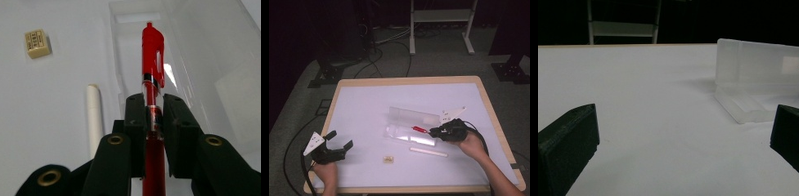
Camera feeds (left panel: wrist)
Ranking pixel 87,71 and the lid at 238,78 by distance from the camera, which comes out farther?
pixel 87,71
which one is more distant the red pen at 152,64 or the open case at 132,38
open case
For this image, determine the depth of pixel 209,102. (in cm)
18.4
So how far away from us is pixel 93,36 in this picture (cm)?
24.5
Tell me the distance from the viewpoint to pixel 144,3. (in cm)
25.6
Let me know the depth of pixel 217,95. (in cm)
16.6
